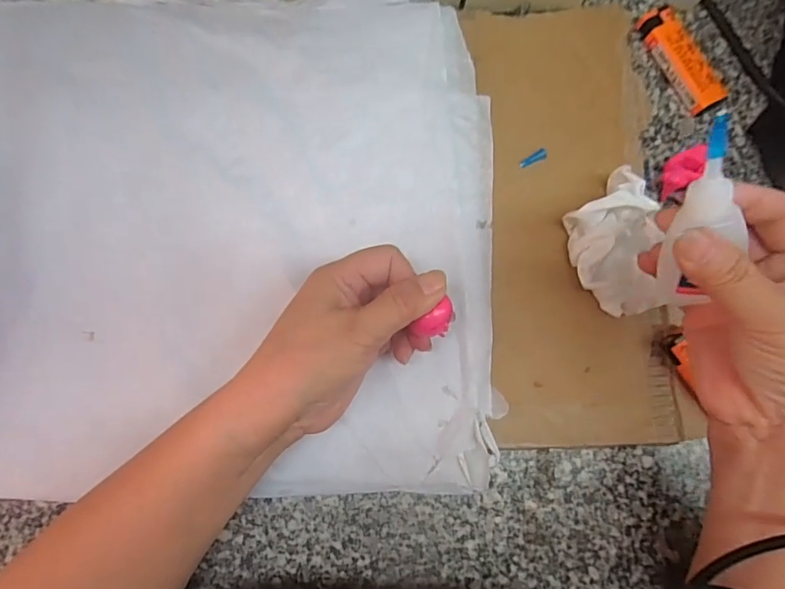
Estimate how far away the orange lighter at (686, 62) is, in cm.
33.9
